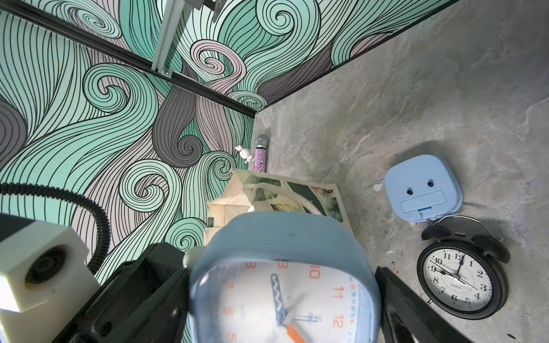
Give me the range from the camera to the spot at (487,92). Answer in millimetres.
290 mm
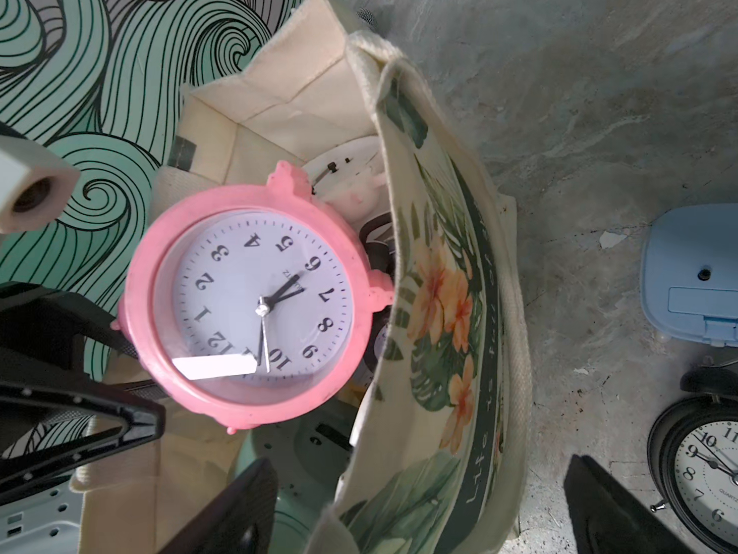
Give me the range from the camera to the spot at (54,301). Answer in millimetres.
194 mm
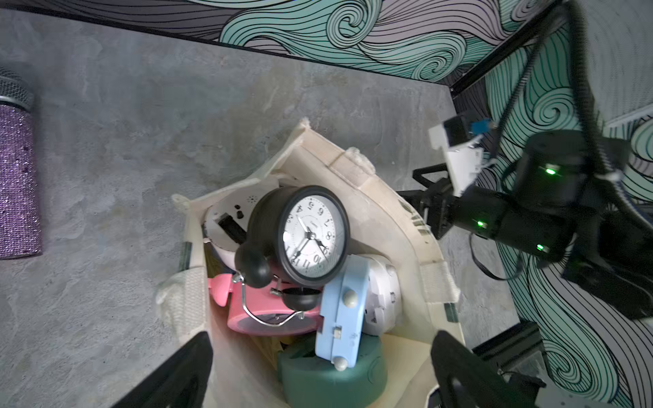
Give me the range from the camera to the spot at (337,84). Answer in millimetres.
574 mm
